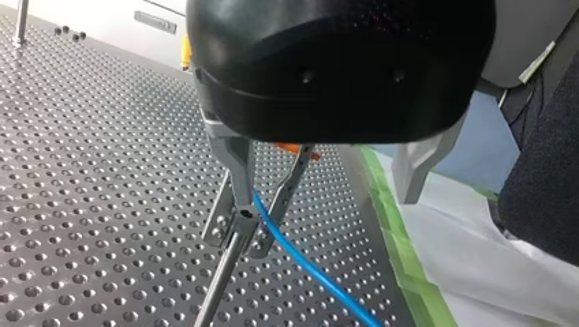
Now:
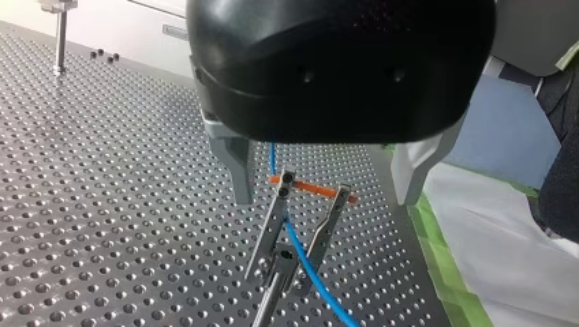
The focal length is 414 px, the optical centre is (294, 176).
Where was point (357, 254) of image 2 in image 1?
[321, 240]
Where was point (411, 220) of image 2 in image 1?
[376, 212]
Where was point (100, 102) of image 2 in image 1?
[62, 77]
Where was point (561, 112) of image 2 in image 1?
[522, 122]
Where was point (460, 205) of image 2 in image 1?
[424, 202]
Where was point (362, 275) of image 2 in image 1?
[325, 260]
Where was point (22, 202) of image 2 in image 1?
out of view
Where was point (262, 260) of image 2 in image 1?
[221, 218]
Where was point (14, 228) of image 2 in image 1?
out of view
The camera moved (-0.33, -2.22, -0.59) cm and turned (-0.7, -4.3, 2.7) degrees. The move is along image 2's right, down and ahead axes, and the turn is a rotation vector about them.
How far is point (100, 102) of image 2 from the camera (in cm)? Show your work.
Match in image 1: (62, 77)
Lens distortion: small
Without the rotation = (62, 77) rotated by (0.7, 4.3, -2.7) degrees = (96, 85)
Disparity in y = 85 - 102 = -17 px
Pixels from centre = 85 - 176 = -91 px
Depth = (focal length × move down - pixels from centre × move ahead) / disparity = (414 × (-2.22) - (-91) × (-0.59)) / (-17) = (-919.08 - 53.69) / (-17) = -972.77 / (-17) = 57.2 cm
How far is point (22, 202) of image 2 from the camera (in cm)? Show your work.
Match in image 1: out of view, so can't triangulate
Depth ≈ 35.6 cm
